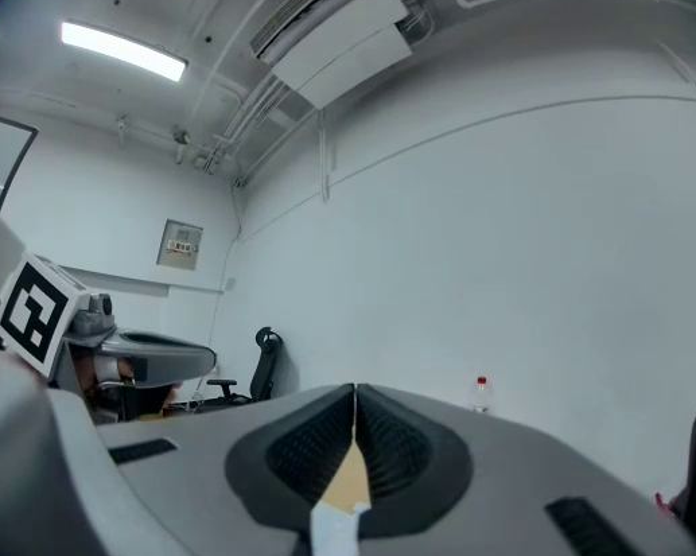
The distance from the camera to pixel (356, 143) comes out to 136 cm.
The Euclidean distance from pixel (393, 280) to pixel (217, 395) measures 248 cm.
From the viewpoint, pixel (217, 395) is farther than pixel (393, 280) by approximately 104 cm.
Of the pair pixel (302, 339) and pixel (251, 314), the one farther out is pixel (251, 314).
The distance from pixel (302, 339) to pixel (356, 143) is 146 cm.
The range from the camera to pixel (368, 295) is 103 cm.
The z-distance from the camera to pixel (479, 327) is 67 cm.
